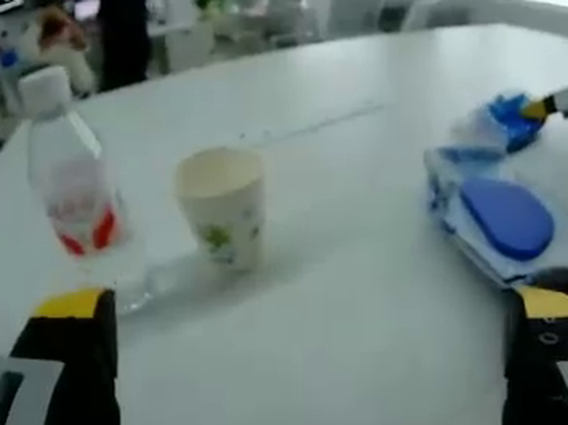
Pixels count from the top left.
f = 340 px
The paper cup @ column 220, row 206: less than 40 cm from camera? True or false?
true
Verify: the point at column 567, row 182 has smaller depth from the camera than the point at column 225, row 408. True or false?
false
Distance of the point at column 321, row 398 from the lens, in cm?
17.3 cm
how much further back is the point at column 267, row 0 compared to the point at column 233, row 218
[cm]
248.9 cm
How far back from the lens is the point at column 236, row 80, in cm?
73.8 cm
